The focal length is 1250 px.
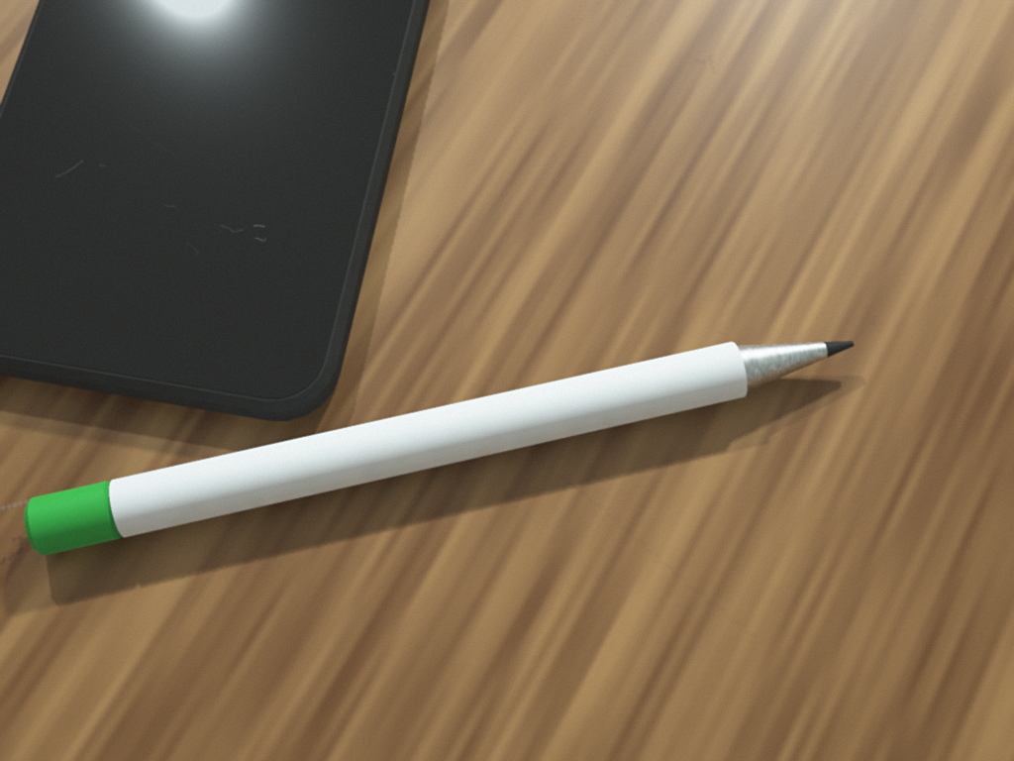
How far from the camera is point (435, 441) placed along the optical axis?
0.215m

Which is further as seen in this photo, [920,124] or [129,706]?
[920,124]

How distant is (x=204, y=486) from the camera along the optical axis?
212 millimetres

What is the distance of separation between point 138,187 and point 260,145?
2.4 centimetres

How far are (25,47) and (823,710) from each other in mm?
193

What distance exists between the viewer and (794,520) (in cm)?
22.0

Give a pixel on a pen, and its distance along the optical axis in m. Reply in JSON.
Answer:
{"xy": [409, 443], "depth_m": 0.215}

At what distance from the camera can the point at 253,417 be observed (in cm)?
22.5

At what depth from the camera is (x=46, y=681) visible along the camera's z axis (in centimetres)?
21.0

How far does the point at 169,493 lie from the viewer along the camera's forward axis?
0.211 meters

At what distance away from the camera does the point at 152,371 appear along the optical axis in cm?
22.1

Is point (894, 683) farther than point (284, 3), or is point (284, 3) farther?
point (284, 3)

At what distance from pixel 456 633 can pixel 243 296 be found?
2.80 inches

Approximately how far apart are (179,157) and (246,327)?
0.038 meters

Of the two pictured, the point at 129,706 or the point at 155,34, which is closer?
the point at 129,706

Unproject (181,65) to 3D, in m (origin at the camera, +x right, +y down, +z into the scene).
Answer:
(-0.063, -0.061, 0.243)

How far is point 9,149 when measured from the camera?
0.237 m

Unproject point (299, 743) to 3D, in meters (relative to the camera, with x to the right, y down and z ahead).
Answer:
(-0.034, 0.060, 0.207)
